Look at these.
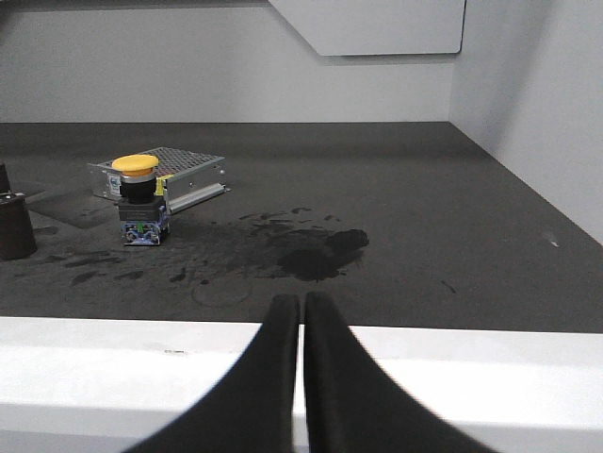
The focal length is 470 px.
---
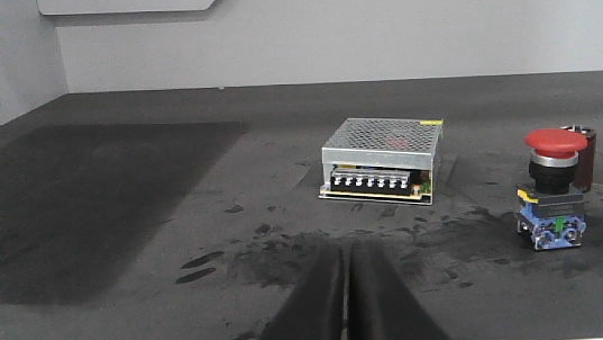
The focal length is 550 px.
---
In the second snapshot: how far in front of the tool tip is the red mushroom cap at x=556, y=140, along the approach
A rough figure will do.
24 cm
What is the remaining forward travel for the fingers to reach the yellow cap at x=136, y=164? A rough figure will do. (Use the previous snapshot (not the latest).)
28 cm
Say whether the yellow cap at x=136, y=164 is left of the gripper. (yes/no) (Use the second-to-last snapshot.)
yes
